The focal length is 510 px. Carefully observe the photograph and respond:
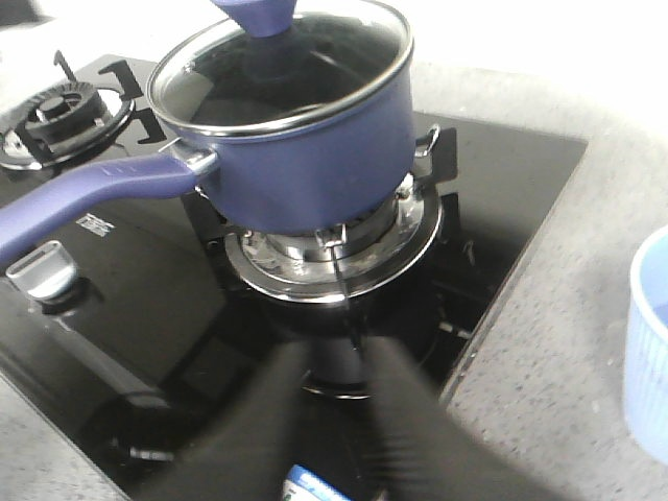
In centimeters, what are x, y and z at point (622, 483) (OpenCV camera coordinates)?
(14.0, 12.0, 25.3)

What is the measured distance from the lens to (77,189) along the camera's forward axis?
251 mm

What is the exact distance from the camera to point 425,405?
0.339ft

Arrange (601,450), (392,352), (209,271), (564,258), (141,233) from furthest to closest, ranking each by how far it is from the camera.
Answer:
(141,233) → (209,271) → (564,258) → (601,450) → (392,352)

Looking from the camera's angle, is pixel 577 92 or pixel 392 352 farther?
pixel 577 92

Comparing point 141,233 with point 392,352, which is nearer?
point 392,352

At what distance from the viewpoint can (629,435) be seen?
26.8 centimetres

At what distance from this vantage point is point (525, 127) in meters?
0.471

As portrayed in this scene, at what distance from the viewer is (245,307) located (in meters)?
0.387

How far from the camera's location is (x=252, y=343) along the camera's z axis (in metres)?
0.361

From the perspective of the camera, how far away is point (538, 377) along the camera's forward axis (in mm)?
302

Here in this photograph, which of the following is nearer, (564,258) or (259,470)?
(259,470)

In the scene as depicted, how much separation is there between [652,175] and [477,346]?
0.207 metres

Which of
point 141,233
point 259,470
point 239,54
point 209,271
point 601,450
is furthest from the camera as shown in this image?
point 141,233

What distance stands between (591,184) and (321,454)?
289 millimetres

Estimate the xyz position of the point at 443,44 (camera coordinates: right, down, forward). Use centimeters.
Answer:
(11.8, -22.0, 58.0)

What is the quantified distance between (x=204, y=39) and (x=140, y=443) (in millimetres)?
268

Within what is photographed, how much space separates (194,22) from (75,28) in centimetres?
30.7

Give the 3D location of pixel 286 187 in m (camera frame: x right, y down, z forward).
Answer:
(-0.030, -0.031, 0.299)

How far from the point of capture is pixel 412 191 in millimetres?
422

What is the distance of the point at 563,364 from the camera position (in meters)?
0.304

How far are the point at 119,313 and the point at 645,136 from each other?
456 mm

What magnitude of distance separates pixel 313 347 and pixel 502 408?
0.126 m
